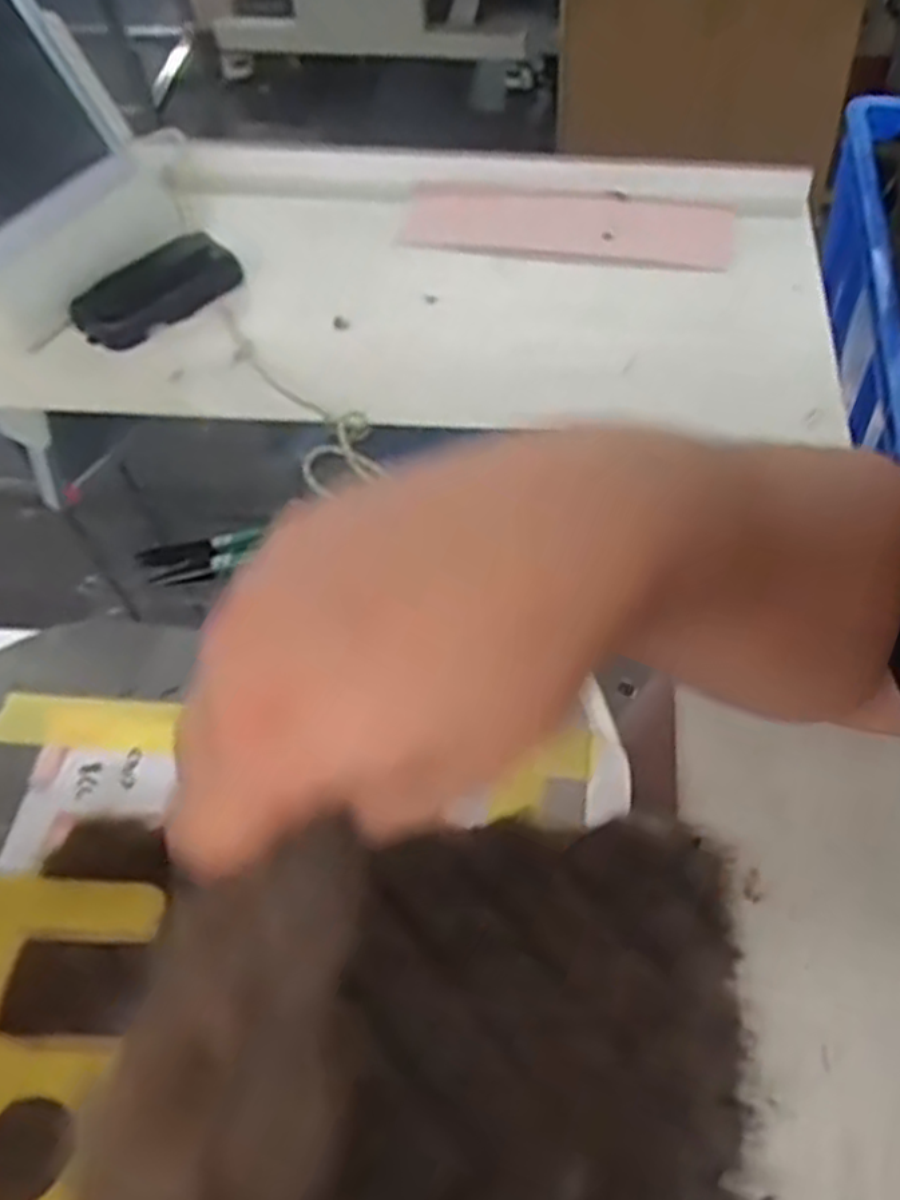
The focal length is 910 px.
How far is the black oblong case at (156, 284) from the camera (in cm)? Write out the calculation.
Edges: (81, 332), (230, 251)
True size ≈ 11.2 cm
Size in pixels = √((230 − 81)² + (332 − 251)²) = 170 px
Distance = focal length × true size / size in pixels = 910 × 11.2 / 170 = 60.0 cm
